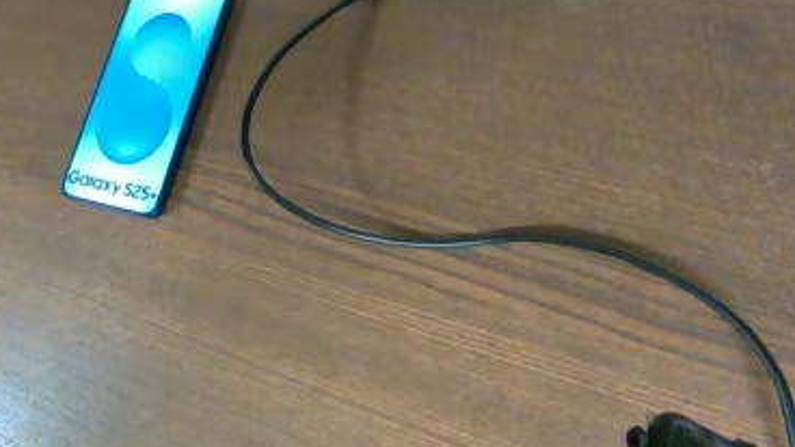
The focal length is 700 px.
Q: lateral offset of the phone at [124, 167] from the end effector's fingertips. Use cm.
left: 11.7 centimetres
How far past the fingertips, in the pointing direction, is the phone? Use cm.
32.4 centimetres
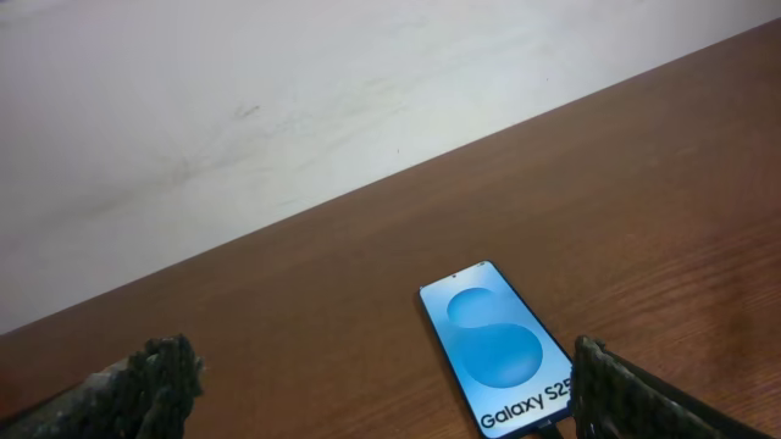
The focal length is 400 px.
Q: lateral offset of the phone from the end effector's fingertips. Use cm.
right: 8.3 centimetres
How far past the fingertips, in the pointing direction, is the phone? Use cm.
13.0 centimetres
